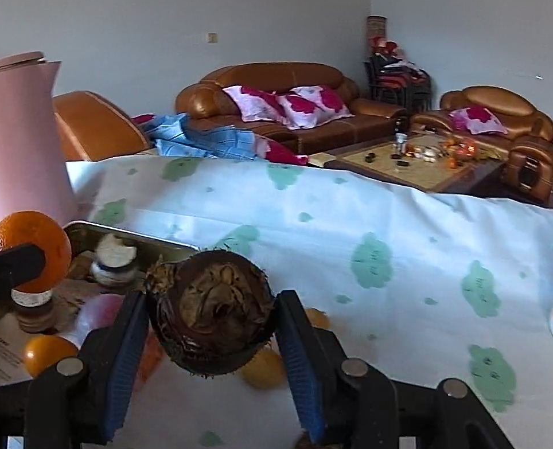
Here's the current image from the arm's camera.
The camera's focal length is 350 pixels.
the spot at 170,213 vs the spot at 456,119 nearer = the spot at 170,213
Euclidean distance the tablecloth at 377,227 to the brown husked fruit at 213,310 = 29.3 cm
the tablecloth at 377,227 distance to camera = 36.6 cm
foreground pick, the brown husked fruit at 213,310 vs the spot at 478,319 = the brown husked fruit at 213,310
